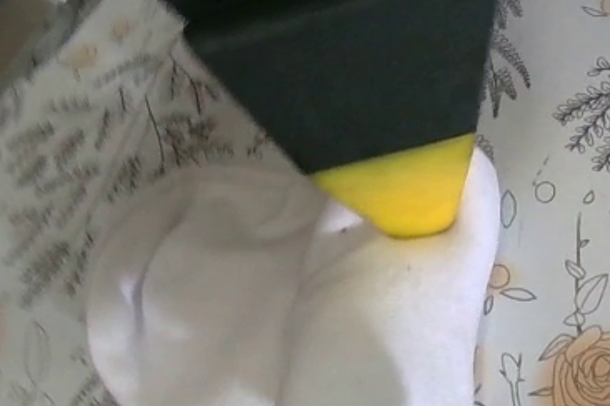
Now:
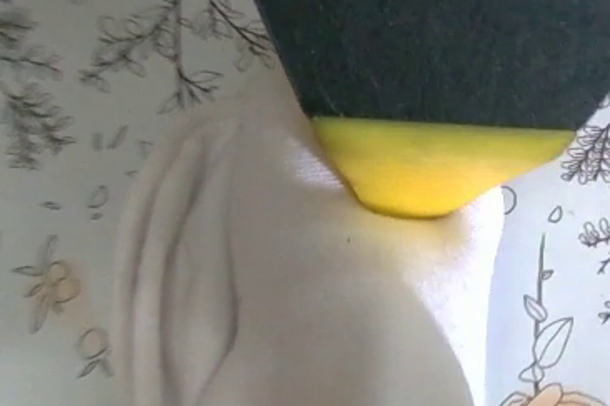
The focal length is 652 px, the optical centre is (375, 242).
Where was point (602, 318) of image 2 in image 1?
out of view
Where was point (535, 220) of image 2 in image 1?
[572, 203]
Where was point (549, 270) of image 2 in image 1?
[585, 239]
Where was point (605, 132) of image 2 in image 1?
out of view
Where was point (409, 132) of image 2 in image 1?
moved
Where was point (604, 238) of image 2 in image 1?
out of view
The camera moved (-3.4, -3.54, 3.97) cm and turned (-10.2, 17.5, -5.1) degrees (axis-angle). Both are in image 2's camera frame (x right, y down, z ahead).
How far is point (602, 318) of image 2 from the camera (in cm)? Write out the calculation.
In image 1: out of view, so can't triangulate
Depth by eye: about 13.6 cm
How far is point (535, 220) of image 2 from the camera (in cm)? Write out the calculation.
In image 1: (572, 203)
Lens distortion: small
Corrected for the turn = (572, 203) rotated by (10.2, -17.5, 5.1) degrees = (377, 96)
Shift in x = 377 - 535 = -158 px
Pixels from centre = 377 - 375 = 2 px
Depth = (focal length * move right - pixels from centre * move ahead) / shift = (652 * (-3.4) - 2 * 3.97) / (-158) = (-2216.8 - 7.94) / (-158) = -2224.74 / (-158) = 14.1 cm
